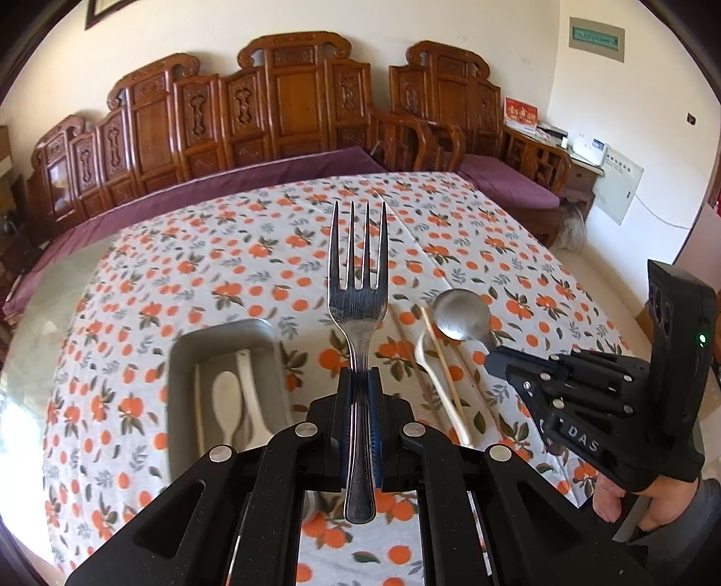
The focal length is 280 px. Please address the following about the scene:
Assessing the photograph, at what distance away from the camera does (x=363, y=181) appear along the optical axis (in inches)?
25.30

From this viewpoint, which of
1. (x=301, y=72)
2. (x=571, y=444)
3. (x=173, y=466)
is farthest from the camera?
(x=301, y=72)

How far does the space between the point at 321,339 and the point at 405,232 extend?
26.8 centimetres

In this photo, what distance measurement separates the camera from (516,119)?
1.202m

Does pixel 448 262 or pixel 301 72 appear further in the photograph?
pixel 301 72

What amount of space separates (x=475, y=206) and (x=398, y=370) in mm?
482

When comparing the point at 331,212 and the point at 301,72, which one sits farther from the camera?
the point at 301,72

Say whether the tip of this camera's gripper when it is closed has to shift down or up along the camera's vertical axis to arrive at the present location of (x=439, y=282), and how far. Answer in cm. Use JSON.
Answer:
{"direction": "up", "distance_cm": 7.1}

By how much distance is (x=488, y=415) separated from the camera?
0.263 m

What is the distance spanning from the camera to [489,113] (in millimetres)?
1176

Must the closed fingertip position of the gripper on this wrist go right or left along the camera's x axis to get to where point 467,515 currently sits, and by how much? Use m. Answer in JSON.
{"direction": "right", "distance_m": 0.024}

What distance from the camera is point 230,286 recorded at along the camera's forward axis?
383mm

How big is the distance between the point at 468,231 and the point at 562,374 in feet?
1.370

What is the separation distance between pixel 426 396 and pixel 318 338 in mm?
143

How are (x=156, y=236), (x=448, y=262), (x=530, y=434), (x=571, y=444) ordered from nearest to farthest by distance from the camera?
(x=571, y=444)
(x=530, y=434)
(x=448, y=262)
(x=156, y=236)

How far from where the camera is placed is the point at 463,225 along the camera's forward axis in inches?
20.49

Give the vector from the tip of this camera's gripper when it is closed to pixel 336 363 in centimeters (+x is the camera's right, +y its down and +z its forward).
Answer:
(-2.7, 2.8, 17.6)

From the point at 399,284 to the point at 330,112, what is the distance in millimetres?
1088

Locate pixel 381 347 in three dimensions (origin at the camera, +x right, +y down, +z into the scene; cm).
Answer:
(2.5, 4.8, 32.3)

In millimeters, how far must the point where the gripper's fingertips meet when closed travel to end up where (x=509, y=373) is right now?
107

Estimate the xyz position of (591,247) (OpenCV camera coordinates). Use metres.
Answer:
(1.491, -0.381, 1.292)

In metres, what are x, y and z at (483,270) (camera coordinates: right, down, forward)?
(0.204, -0.060, 0.427)

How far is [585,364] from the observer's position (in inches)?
5.65

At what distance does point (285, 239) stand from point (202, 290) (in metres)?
0.171

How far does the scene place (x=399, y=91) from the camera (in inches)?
41.39

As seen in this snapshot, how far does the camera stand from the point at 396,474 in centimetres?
6.5

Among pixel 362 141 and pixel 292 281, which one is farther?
pixel 362 141
